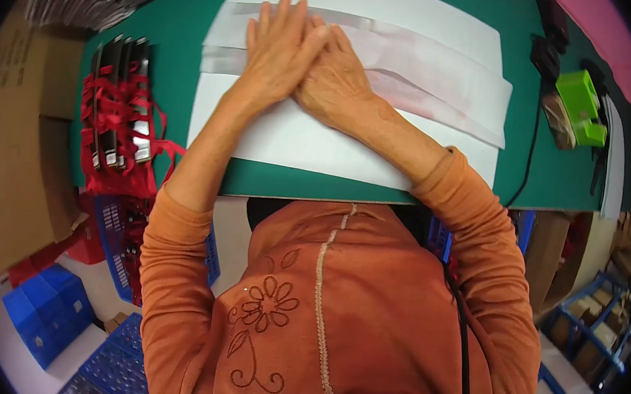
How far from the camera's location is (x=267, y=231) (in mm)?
391

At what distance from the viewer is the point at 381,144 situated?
23.2 cm

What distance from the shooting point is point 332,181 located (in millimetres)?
288

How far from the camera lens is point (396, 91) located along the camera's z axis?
0.838 feet

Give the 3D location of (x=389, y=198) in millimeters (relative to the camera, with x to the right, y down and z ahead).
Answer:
(95, 2, 291)

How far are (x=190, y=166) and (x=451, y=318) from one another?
282 millimetres

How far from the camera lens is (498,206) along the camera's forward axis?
0.202 meters

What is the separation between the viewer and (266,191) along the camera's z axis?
0.295 meters

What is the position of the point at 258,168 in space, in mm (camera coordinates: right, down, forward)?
(-73, -36, 290)

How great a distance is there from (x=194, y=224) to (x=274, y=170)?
0.392 feet

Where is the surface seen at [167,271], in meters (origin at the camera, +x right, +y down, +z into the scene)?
(-0.151, 0.077, 0.193)

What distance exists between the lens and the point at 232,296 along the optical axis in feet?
0.674

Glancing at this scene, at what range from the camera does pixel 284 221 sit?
38.4 centimetres

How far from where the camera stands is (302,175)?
28.8 cm

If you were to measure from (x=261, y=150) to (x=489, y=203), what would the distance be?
0.920 feet
